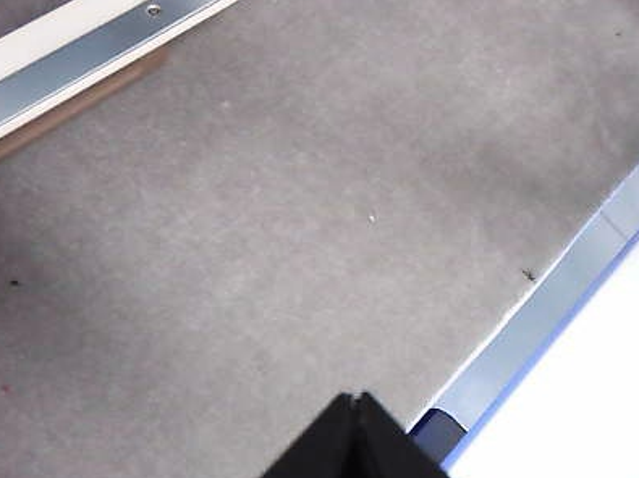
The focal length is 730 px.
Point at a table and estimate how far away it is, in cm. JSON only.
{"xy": [311, 204], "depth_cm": 40.0}
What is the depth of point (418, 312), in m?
0.396
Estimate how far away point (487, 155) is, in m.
0.444
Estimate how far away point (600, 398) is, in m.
0.409
